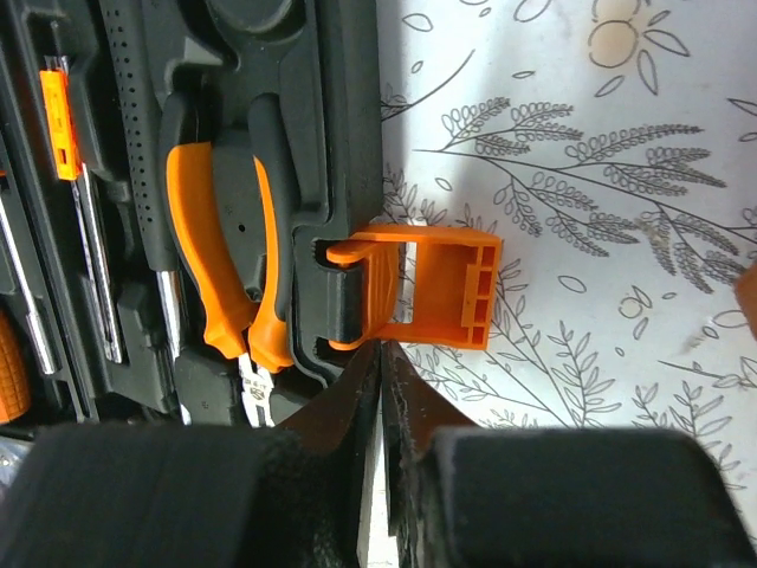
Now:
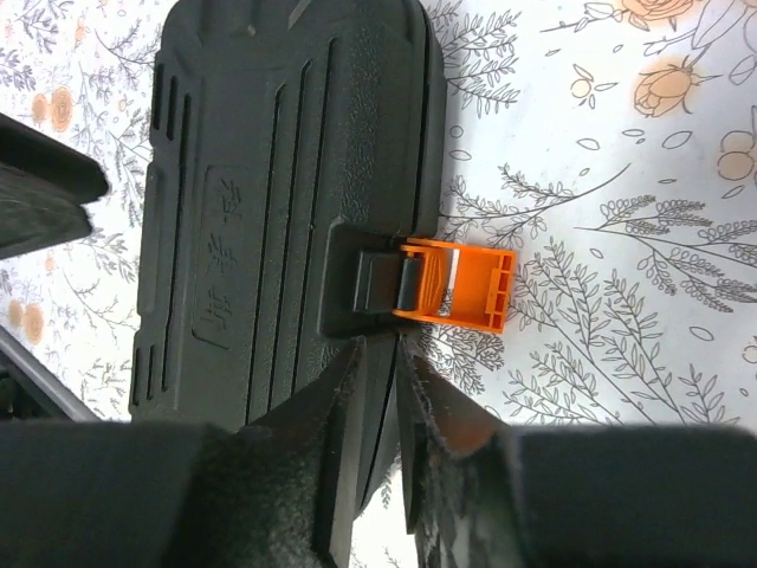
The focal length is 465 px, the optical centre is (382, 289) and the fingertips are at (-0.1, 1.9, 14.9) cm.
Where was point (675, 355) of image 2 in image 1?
[544, 310]
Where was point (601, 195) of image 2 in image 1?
[441, 101]
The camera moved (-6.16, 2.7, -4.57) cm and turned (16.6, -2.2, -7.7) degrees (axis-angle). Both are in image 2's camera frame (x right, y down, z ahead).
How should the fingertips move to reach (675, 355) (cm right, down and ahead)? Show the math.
Match in image 1: (544, 310)
Lens distortion: small
Without the rotation = (544, 310) rotated by (-16.6, 2.2, 7.7) degrees = (562, 477)
Parallax in y = 477 - 355 = 122 px
Pixels from centre = 477 - 289 = 188 px
Depth = (focal length × move down - pixels from centre × move ahead) / parallax = (465 × 2.7 - 188 × (-4.57)) / 122 = (1255.5 - (-859.16)) / 122 = 2114.66 / 122 = 17.3 cm
Right of the camera = (x - centre x) × depth / focal length = (675 - 382) × 17.3 / 465 = 10.9 cm
Down from the camera = (y - centre y) × depth / focal length = (355 - 289) × 17.3 / 465 = 2.5 cm
From the fingertips = (right, down, depth) - fingertips = (10.9, 2.5, 17.3) - (-0.1, 1.9, 14.9) = (11.0, 0.6, 2.4) cm
Between the fingers? no
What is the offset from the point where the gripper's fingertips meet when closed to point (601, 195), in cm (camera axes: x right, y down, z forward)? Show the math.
Match in image 1: (441, 101)
Lens distortion: small
Without the rotation = (441, 101) rotated by (-16.6, 2.2, 7.7) degrees = (469, 254)
Parallax in x = 469 - 601 = -132 px
Pixels from centre = 469 - 382 = 87 px
Depth = (focal length × move right - pixels from centre × move ahead) / parallax = (465 × (-6.16) - 87 × (-4.57)) / (-132) = (-2864.4 - (-397.59)) / (-132) = -2466.81 / (-132) = 18.7 cm
Right of the camera = (x - centre x) × depth / focal length = (601 - 382) × 18.7 / 465 = 8.8 cm
Down from the camera = (y - centre y) × depth / focal length = (195 - 289) × 18.7 / 465 = -3.8 cm
From the fingertips = (right, down, depth) - fingertips = (8.8, -3.8, 18.7) - (-0.1, 1.9, 14.9) = (8.9, -5.7, 3.8) cm
Between the fingers? no
